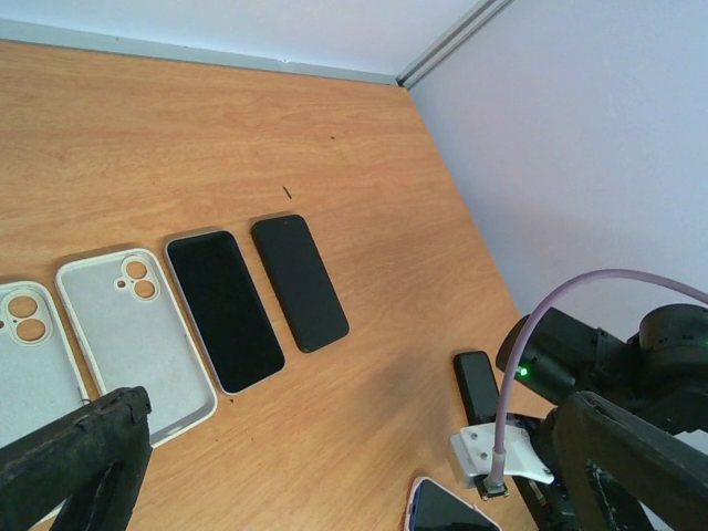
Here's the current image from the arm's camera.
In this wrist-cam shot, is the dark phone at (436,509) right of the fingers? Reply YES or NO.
YES
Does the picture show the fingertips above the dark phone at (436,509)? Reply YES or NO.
YES.
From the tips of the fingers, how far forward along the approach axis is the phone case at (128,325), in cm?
About 20.6 centimeters along the axis.
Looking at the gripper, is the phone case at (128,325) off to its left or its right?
Left, I think.
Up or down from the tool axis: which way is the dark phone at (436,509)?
Shift down.
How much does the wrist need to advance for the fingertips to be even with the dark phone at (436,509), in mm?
230 millimeters from the fingertips.
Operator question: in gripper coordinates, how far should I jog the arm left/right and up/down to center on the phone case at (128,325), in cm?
Shift 17.7 centimeters left and 11.9 centimeters down.
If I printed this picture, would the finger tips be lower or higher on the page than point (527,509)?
The finger tips are higher in the picture.
